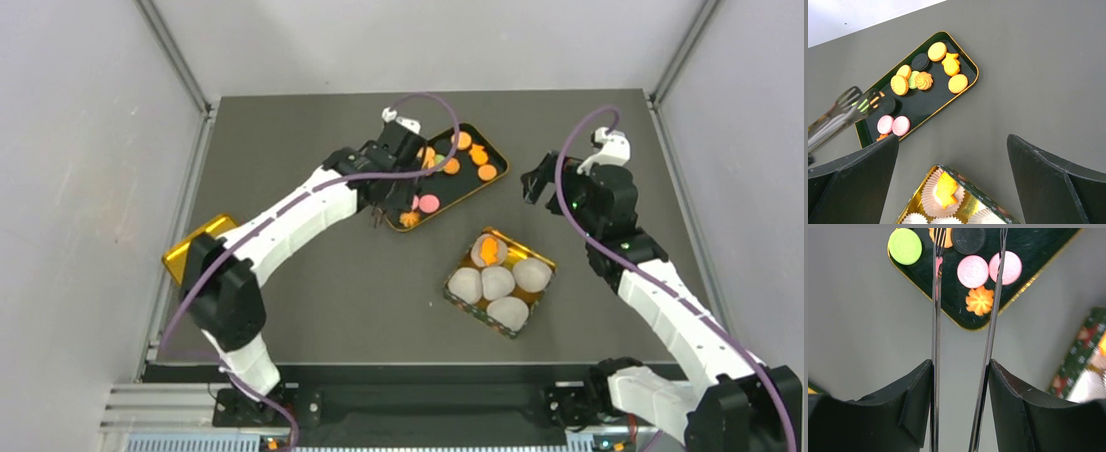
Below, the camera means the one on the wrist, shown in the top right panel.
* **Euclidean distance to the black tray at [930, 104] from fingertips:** 267 millimetres.
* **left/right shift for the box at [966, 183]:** Right by 19 millimetres.
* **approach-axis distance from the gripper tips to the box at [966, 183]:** 22 millimetres.
